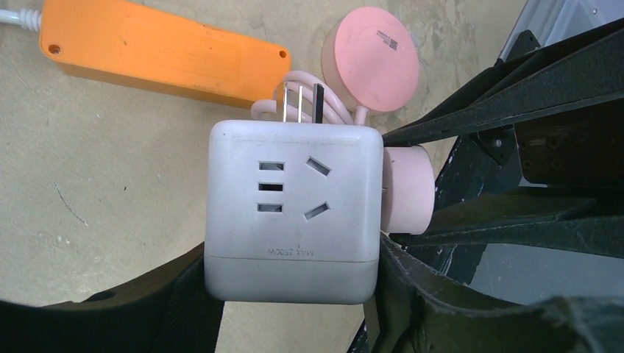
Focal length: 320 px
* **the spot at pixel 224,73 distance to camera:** 23.4 centimeters
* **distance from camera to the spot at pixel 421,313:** 7.8 centimeters
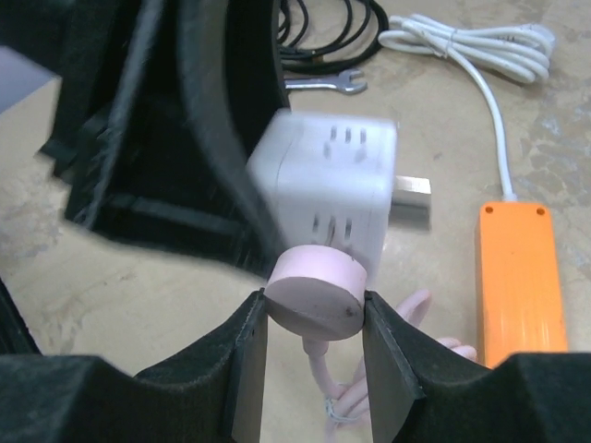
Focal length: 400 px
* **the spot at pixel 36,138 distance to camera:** 50.1 centimeters
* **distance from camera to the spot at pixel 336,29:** 48.8 centimeters
